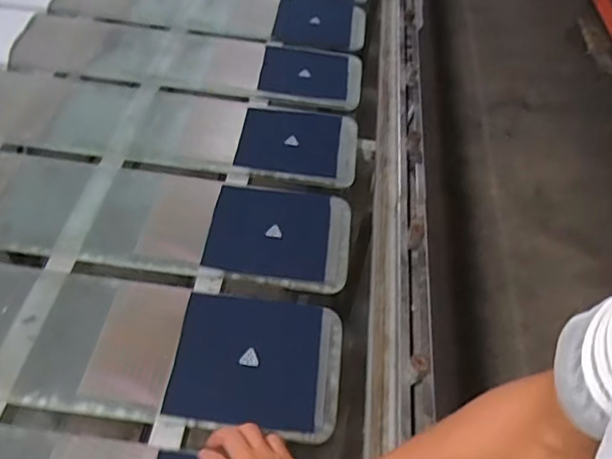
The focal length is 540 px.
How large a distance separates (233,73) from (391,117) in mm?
324

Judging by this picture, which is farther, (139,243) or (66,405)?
(139,243)

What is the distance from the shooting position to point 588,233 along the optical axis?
71.49 inches

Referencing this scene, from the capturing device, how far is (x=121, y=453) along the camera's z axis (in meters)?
0.616

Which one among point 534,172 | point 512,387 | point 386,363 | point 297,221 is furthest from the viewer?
point 534,172

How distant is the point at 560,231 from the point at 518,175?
27.7cm

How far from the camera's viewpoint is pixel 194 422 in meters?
0.652

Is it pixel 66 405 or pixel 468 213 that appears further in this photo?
pixel 468 213

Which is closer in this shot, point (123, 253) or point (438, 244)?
point (123, 253)

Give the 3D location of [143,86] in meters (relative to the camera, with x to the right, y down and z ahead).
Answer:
(-0.311, -0.274, 1.034)

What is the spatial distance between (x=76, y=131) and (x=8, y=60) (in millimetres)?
255

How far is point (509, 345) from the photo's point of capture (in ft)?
5.161

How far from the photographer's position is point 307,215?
0.888 m

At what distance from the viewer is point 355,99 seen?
1.048 m

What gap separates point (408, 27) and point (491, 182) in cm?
90.8

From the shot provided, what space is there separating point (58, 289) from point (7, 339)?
0.297ft

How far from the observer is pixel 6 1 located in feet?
3.849

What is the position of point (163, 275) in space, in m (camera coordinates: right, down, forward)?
(-0.207, 0.067, 0.778)

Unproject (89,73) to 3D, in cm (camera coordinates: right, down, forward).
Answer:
(-41.9, -30.3, 104.5)

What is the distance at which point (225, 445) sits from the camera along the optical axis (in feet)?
1.891

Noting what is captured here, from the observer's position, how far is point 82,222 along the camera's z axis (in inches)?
32.09

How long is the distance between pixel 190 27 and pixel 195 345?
0.706 m

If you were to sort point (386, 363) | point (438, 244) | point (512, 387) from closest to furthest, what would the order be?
1. point (512, 387)
2. point (386, 363)
3. point (438, 244)
